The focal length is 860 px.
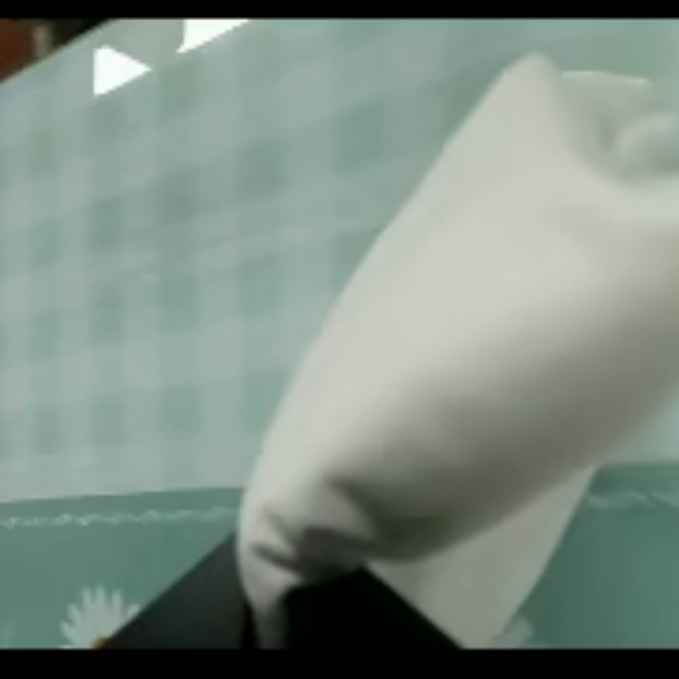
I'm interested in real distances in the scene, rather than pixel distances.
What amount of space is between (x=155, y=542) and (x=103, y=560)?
6.2 centimetres

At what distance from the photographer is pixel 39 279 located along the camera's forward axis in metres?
0.718

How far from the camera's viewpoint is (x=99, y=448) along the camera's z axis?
662 millimetres

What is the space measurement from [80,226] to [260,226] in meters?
0.190

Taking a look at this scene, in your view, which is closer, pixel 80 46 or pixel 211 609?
pixel 211 609

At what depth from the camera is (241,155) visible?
0.594 m

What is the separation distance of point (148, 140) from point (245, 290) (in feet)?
0.505

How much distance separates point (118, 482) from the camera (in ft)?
2.127

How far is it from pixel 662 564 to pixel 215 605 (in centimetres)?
34.4

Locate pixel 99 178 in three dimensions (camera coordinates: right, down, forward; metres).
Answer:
(-0.190, -0.128, 0.676)

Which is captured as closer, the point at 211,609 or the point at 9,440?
the point at 211,609

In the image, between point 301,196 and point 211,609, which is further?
point 301,196

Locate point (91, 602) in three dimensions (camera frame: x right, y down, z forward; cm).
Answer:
(-19.6, 20.8, 66.1)

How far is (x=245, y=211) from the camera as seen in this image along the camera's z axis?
58.9 centimetres

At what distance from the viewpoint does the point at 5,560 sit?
724 millimetres

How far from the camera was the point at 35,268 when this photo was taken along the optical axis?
72.1 centimetres

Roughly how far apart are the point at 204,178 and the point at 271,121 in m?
0.068

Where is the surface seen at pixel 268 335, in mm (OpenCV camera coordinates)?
(-48, -3, 573)

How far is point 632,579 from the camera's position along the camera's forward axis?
1.435 feet

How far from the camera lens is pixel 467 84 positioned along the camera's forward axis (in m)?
0.501

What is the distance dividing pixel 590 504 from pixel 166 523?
12.11 inches
